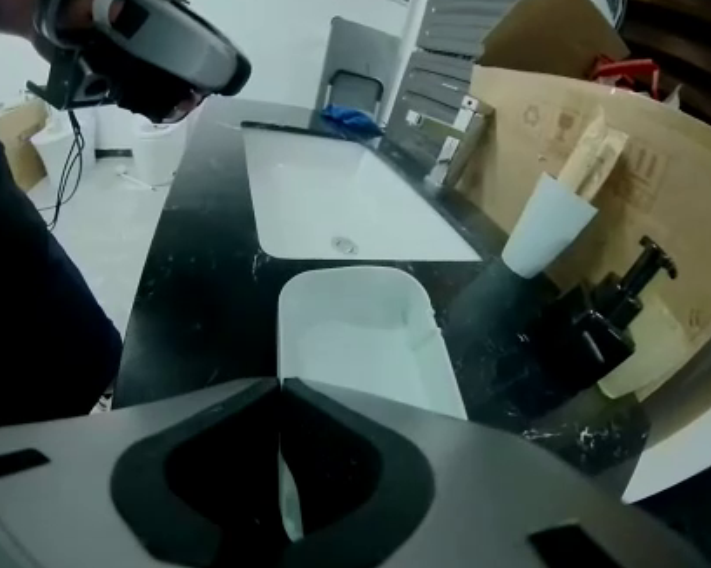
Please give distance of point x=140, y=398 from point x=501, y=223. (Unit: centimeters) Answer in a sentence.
The direct distance between point x=140, y=398 and point x=501, y=223 works out to 51.7 cm.
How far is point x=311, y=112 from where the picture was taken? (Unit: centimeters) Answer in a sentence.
Looking through the camera, point x=311, y=112 is about 68.6 cm away.
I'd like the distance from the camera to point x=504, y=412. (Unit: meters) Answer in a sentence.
From the viewpoint of this photo, point x=504, y=412 is 0.181 m away.
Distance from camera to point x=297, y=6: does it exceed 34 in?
yes
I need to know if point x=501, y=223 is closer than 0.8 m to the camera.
yes
